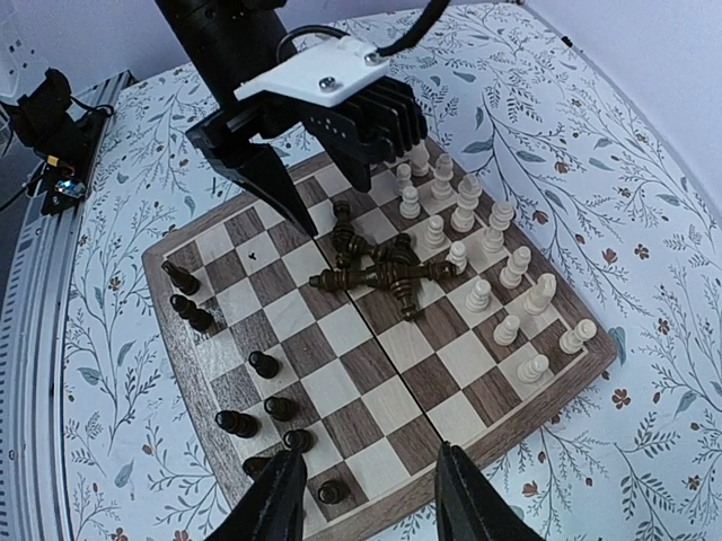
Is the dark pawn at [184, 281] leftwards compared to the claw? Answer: yes
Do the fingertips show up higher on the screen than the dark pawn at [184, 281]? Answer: no
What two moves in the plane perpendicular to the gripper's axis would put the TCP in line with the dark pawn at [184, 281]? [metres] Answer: 0.135 to the left, 0.037 down
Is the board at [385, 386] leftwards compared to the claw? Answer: no
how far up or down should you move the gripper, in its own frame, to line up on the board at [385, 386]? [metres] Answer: 0.084 down
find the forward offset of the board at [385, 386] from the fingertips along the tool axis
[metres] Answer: 0.123
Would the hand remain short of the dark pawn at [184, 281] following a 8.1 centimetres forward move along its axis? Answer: yes
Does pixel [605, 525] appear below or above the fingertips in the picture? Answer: below
